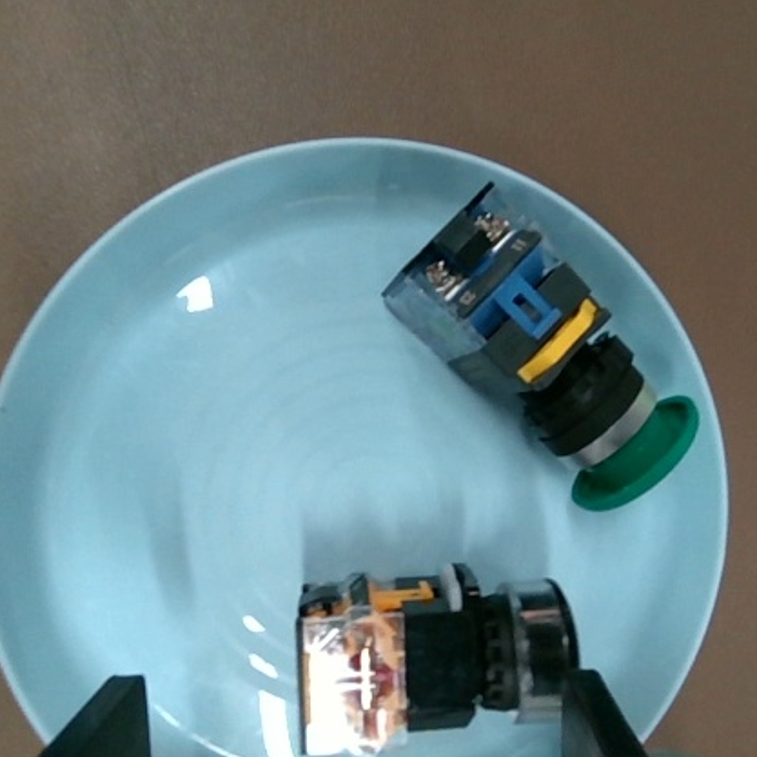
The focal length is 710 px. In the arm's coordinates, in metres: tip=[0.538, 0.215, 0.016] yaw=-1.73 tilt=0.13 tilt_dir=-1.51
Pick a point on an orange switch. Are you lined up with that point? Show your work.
Orange switch: at (407, 659)
Going straight down, the gripper lands at: (359, 687)
Offset right in the image ≈ 0.011 m
Offset up in the image ≈ 0.008 m
Image right, in the arm's axes = (cos(yaw), sin(yaw)) = (cos(-1.73), sin(-1.73)) = (-0.159, -0.987)
Image up, in the arm's axes = (-sin(yaw), cos(yaw)) = (0.987, -0.159)
Move = offset right × image right + offset up × image up = 0.011 × (-0.159, -0.987) + 0.008 × (0.987, -0.159) = (0.006, -0.012) m
Target = tip + move = (0.538, 0.215) + (0.006, -0.012) = (0.544, 0.203) m
Distance to move = √(0.006² + (-0.012)²) = 0.013 m
Lined up (within 0.02 m)? 0.013 < 0.02, so yes
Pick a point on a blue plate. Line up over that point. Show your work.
Blue plate: at (144, 469)
Going straight down, the gripper lands at: (359, 687)
Offset right in the image ≈ -0.053 m
Offset up in the image ≈ 0.050 m
Image right, in the arm's axes = (cos(yaw), sin(yaw)) = (cos(-1.73), sin(-1.73)) = (-0.159, -0.987)
Image up, in the arm's axes = (-sin(yaw), cos(yaw)) = (0.987, -0.159)
Move = offset right × image right + offset up × image up = -0.053 × (-0.159, -0.987) + 0.050 × (0.987, -0.159) = (0.058, 0.044) m
Target = tip + move = (0.538, 0.215) + (0.058, 0.044) = (0.596, 0.259) m
Distance to move = √(0.058² + 0.044²) = 0.073 m
Lined up to begin with (within 0.02 m)? 0.073 ≥ 0.02, so no
